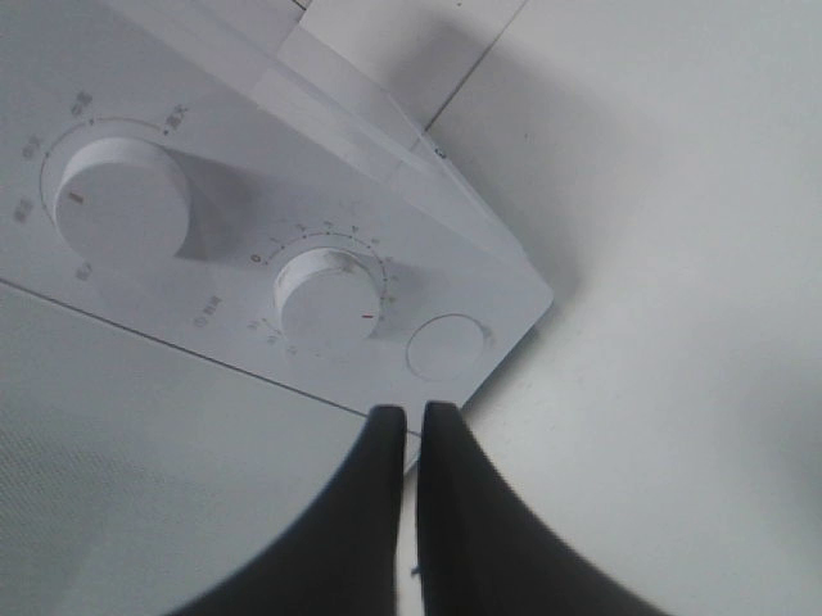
The real-world width of the small round button at 443,349 is close to 3.4 cm.
Measured in 3D, the distance from the knob at 121,204 to the small round button at 443,349 is 13.8 cm.
Judging by eye, the knob at 121,204 is 18.7 cm from the camera.
